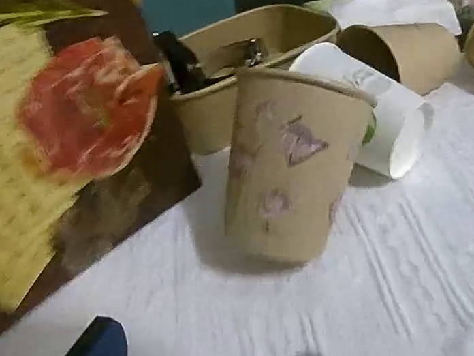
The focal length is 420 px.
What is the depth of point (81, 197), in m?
0.225
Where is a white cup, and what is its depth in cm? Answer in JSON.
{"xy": [384, 123], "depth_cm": 23.4}
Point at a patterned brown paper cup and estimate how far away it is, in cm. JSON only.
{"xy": [288, 163], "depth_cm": 18.7}
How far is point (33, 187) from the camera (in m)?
0.199
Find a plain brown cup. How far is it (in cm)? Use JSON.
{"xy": [400, 54], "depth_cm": 27.0}
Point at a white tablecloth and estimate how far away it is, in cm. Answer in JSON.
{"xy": [373, 314], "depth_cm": 20.2}
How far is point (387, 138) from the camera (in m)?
0.234
